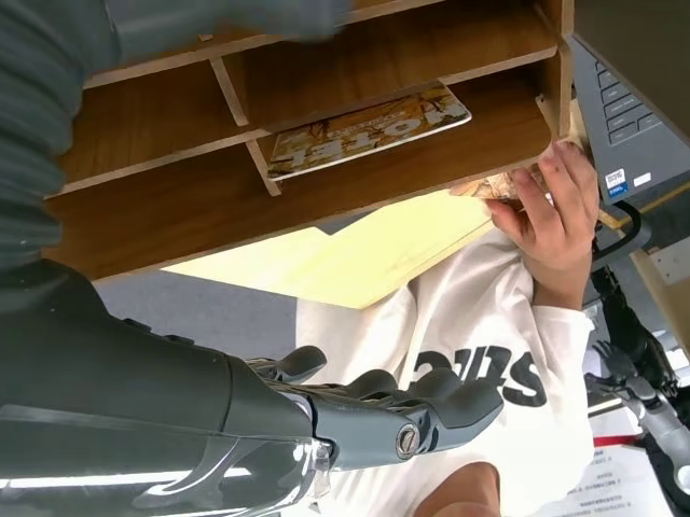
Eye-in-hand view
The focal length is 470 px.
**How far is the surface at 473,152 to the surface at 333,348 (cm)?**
45.5

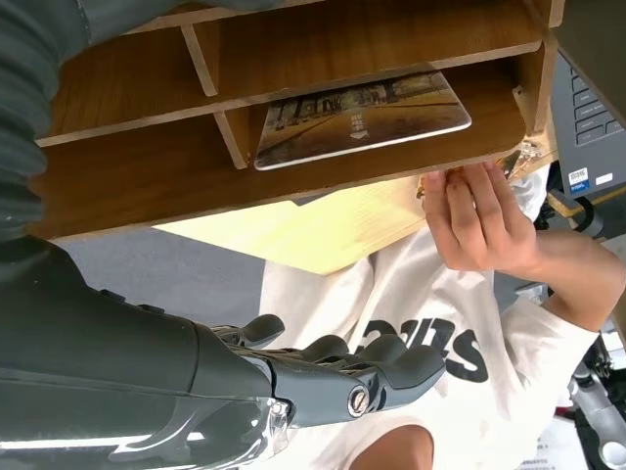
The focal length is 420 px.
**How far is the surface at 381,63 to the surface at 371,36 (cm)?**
1.2

